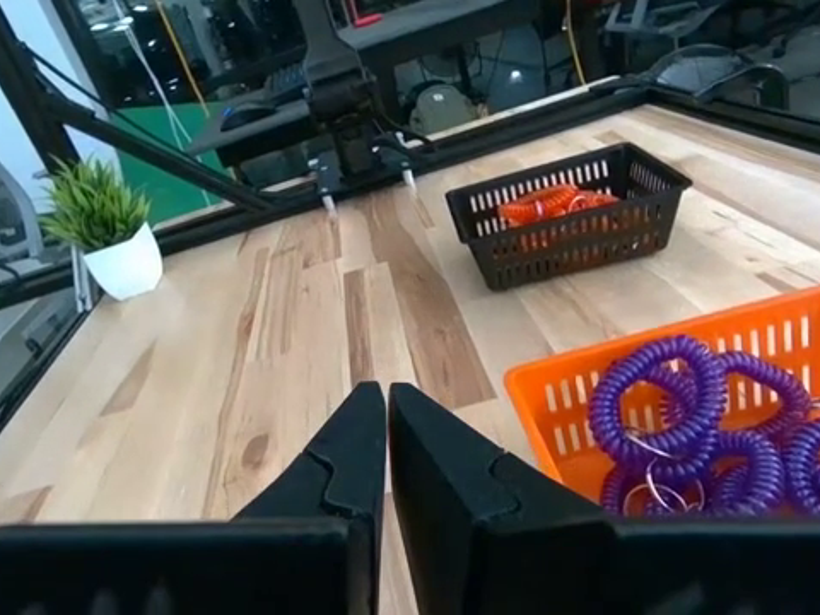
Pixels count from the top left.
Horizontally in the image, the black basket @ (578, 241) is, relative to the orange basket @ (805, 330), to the left.
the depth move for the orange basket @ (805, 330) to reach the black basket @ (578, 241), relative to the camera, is farther
